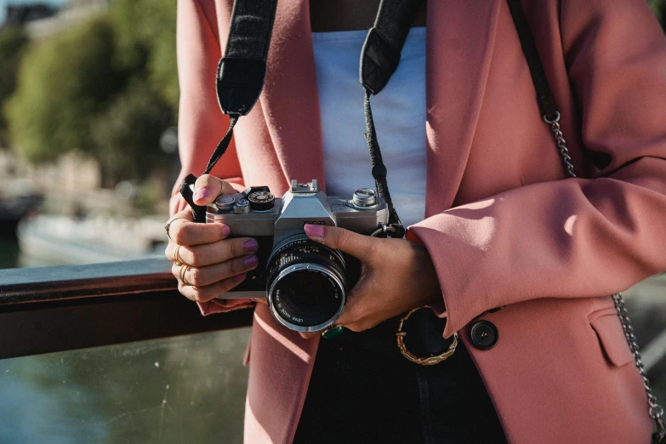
Question: how wide would u say the silver film camera located at <293, 254> is
A) 5.8 inches
B) 39.6 inches
C) 20.9 inches
D) 11.0 inches
Answer: A

Question: How wide is the camera lens located at <306, 284>, for grasping purposes?
A) 4.4 inches
B) 1.3 inches
C) 2.4 inches
D) 0.7 inches
Answer: C

Question: i need the depth for the white top located at <385, 116>
A) 7.0 inches
B) 14.8 inches
C) 3.3 inches
D) 31.4 inches
Answer: D

Question: depth from camera for the camera lens located at <306, 284>
A) 16.6 inches
B) 28.8 inches
Answer: B

Question: what is distance of the dark trousers located at <393, 396> to the camera
A) 30.1 inches
B) 15.3 inches
Answer: A

Question: Depth estimate for the silver film camera located at <293, 254>, please.
A) 8.7 inches
B) 15.6 inches
C) 50.0 inches
D) 27.9 inches
Answer: D

